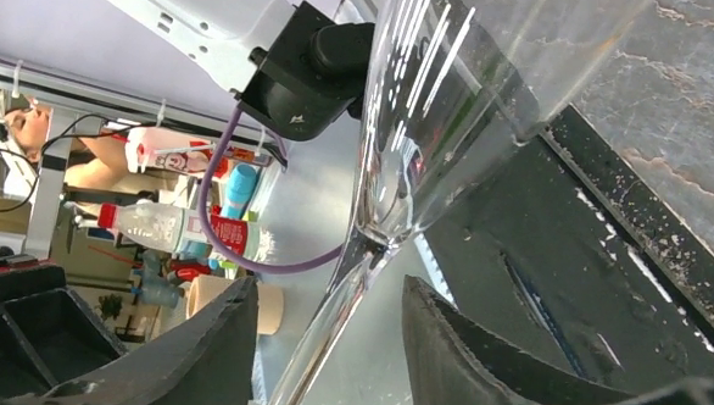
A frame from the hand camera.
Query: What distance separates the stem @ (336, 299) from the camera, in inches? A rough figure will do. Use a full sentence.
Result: The range from the camera to the stem @ (336, 299) is 5 in.
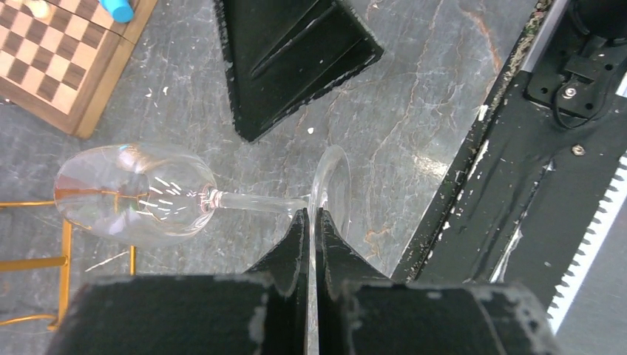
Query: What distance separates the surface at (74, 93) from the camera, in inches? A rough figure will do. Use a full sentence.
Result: The range from the camera to the surface at (74, 93) is 16 in.
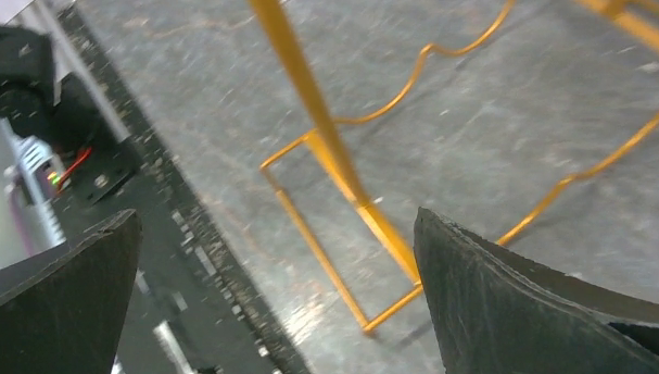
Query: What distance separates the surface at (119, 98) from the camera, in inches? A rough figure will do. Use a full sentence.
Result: The range from the camera to the surface at (119, 98) is 21 in.
